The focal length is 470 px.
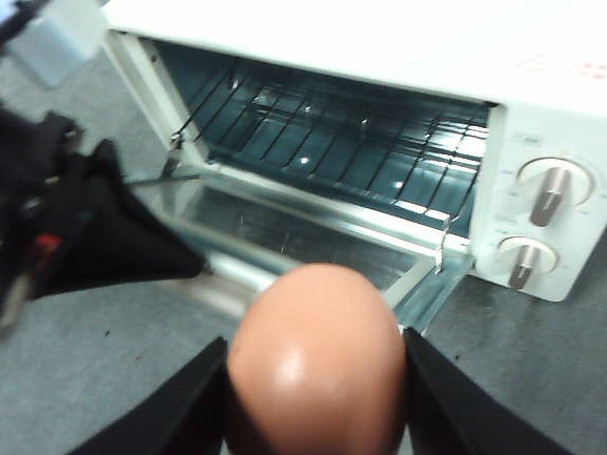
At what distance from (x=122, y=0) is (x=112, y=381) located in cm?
30.1

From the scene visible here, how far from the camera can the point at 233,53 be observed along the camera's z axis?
0.297 metres

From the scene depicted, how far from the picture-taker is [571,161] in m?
0.236

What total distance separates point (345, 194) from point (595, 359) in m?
0.237

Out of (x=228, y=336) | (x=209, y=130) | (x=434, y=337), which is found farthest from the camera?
(x=209, y=130)

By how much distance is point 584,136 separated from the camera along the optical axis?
22.2 cm

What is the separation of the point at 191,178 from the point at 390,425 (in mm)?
418

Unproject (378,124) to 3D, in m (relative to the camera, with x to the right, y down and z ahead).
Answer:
(0.075, -0.103, 0.474)

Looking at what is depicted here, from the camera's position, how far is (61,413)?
396mm

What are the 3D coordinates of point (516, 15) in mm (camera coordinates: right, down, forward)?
(114, -114, 256)

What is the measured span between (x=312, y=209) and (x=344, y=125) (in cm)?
10.9

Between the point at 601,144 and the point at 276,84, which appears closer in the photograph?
the point at 601,144

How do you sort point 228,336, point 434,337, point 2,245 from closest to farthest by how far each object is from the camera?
1. point 2,245
2. point 434,337
3. point 228,336

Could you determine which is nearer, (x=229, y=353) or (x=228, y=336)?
(x=229, y=353)

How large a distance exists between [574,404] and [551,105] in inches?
8.74

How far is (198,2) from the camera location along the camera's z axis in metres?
0.326

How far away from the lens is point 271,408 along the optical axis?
0.093m

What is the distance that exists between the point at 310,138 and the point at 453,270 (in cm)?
20.4

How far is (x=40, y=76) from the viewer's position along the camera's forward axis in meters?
0.205

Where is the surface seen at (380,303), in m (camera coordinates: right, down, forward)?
(0.018, 0.018, 0.111)

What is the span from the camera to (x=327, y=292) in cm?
10.5

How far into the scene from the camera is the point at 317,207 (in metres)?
0.423
